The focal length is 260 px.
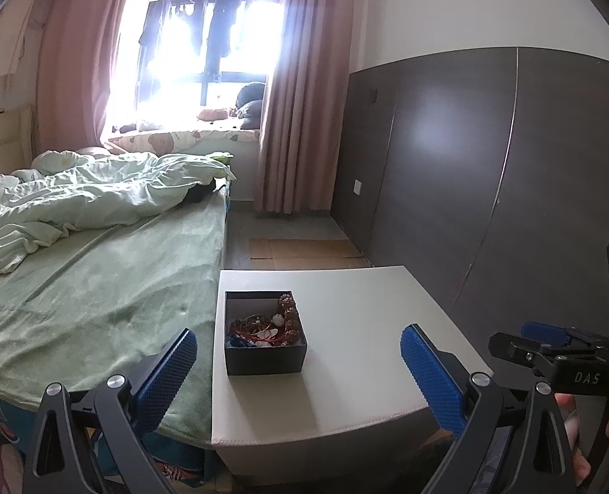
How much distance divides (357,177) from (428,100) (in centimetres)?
77.9

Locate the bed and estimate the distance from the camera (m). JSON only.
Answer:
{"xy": [89, 293], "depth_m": 0.374}

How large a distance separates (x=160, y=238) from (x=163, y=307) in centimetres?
28.9

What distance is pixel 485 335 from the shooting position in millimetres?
671

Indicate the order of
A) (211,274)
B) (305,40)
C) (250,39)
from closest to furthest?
(211,274) → (305,40) → (250,39)

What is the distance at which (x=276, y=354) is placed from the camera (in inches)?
11.89

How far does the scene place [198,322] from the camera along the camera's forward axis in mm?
388

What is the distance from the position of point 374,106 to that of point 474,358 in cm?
145.2

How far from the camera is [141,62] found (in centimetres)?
166.2

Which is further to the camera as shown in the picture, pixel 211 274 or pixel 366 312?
pixel 211 274

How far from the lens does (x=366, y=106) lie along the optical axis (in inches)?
57.25

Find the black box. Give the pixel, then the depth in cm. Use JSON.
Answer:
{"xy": [264, 351], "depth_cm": 29.5}

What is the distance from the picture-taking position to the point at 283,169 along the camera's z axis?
1.791 meters

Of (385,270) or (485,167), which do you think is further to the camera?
(485,167)

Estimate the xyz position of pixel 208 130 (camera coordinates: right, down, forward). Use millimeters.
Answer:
(-697, -856, 1660)

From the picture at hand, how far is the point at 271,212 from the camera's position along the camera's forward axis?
2.054m

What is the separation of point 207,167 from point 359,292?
74.8 cm

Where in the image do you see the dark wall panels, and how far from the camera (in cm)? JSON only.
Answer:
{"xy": [467, 155], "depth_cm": 75.6}

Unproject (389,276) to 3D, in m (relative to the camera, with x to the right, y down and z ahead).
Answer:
(0.200, 0.069, 0.585)

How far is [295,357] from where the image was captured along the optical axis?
1.027 feet

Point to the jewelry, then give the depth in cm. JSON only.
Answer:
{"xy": [272, 326], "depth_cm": 37.2}
